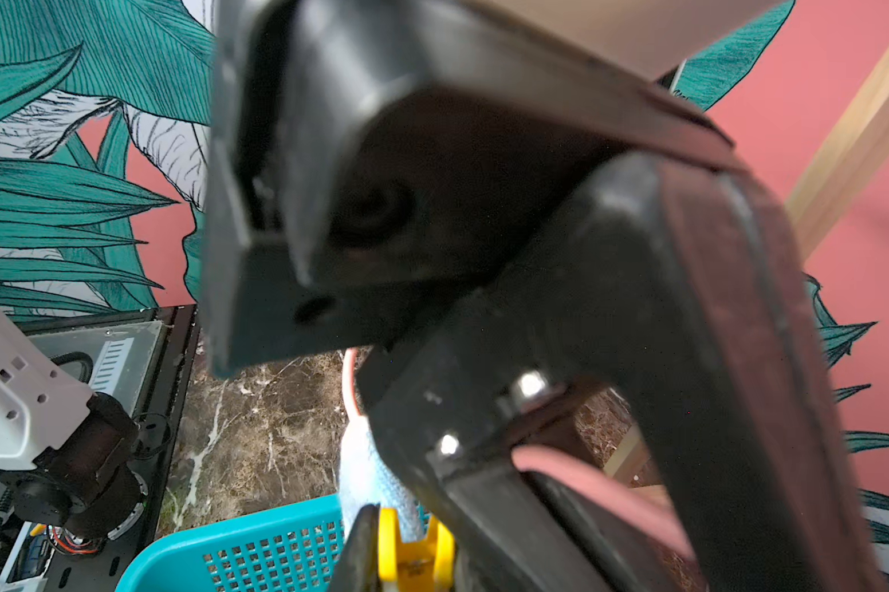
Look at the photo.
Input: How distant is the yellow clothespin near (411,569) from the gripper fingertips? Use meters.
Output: 0.016 m
